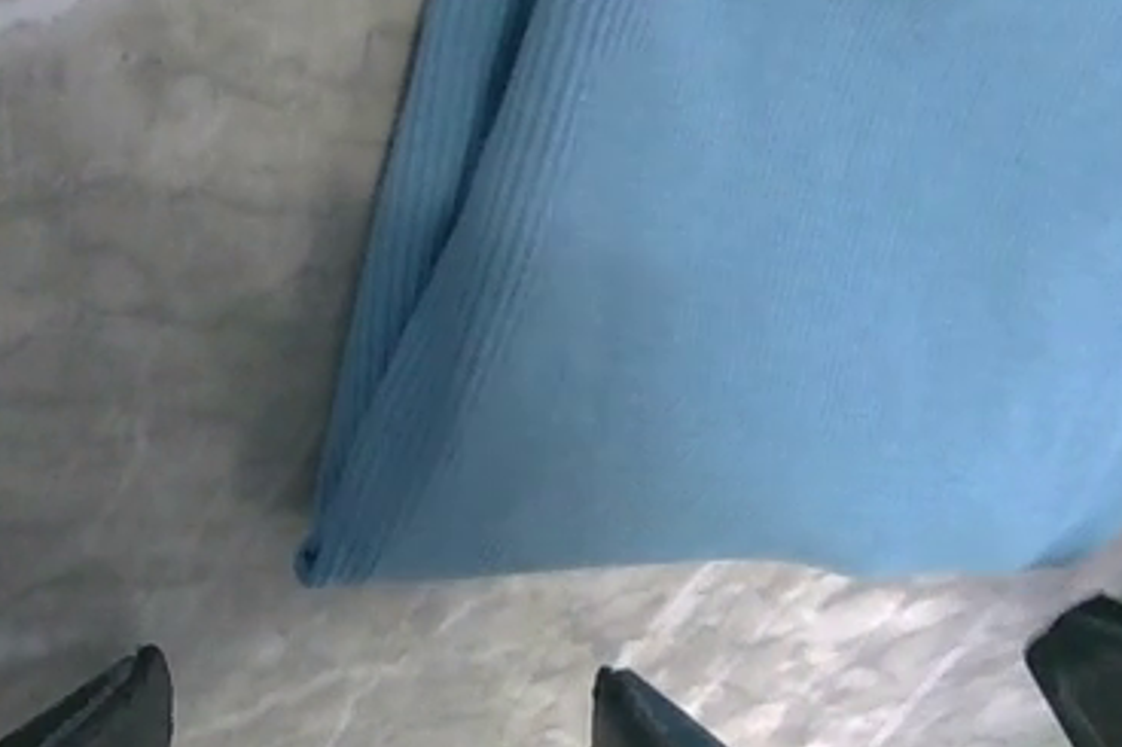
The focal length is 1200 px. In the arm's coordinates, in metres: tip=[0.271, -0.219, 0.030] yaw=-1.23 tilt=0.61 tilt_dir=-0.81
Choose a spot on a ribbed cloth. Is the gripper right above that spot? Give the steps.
Ribbed cloth: at (867, 166)
Going straight down, the gripper lands at: (305, 603)
Gap right in the image ≈ 0.071 m
Gap up in the image ≈ 0.053 m
Image right, in the arm's axes = (cos(yaw), sin(yaw)) = (cos(-1.23), sin(-1.23)) = (0.334, -0.942)
Image up, in the arm's axes = (-sin(yaw), cos(yaw)) = (0.942, 0.334)
Move = gap right × image right + gap up × image up = 0.071 × (0.334, -0.942) + 0.053 × (0.942, 0.334) = (0.074, -0.049) m
Goal = tip + move = (0.271, -0.219) + (0.074, -0.049) = (0.345, -0.268) m
Distance to move = √(0.074² + (-0.049)²) = 0.089 m
Lined up (within 0.02 m)? 0.089 ≥ 0.02, so no
